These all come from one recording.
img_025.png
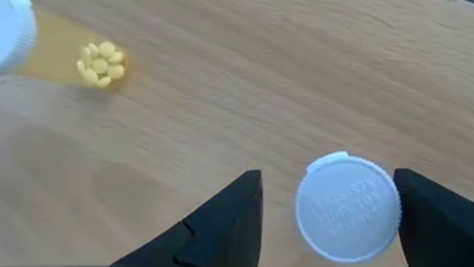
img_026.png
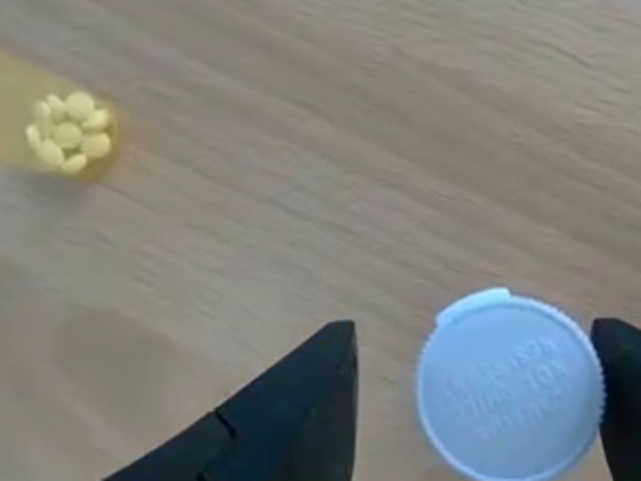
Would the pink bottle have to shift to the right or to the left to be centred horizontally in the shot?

left

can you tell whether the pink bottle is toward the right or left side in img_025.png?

right

